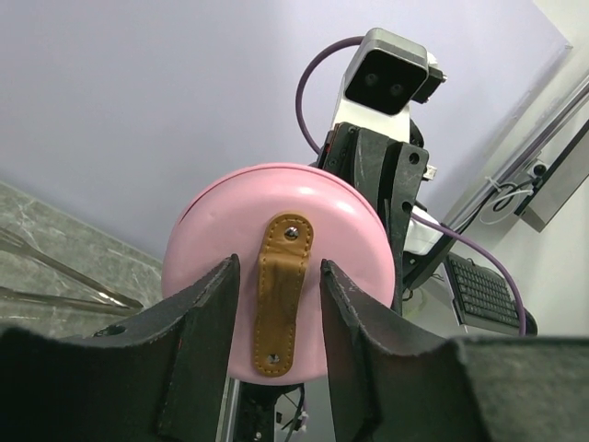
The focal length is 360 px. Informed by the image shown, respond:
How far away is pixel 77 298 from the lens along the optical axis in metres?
0.598

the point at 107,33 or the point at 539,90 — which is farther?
the point at 539,90

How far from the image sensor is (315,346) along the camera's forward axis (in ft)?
0.533

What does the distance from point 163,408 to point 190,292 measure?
0.129 feet

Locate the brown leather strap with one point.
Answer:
(281, 295)

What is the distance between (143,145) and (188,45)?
220mm

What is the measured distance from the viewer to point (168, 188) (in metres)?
0.787

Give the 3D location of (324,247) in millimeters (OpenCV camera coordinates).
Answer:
(13, 10, 151)

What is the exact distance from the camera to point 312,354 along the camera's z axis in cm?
16.3

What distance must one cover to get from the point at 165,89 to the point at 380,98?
58.9 centimetres

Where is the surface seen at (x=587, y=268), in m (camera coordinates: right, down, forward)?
(0.825, 0.126, 0.998)

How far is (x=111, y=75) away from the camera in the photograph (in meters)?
0.688

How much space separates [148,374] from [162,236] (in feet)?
2.696

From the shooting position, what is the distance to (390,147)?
23.1 cm

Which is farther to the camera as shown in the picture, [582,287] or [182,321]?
[582,287]

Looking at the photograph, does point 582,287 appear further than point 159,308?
Yes

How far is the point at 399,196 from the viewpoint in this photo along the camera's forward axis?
0.217 metres

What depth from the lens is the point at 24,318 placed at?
520 millimetres
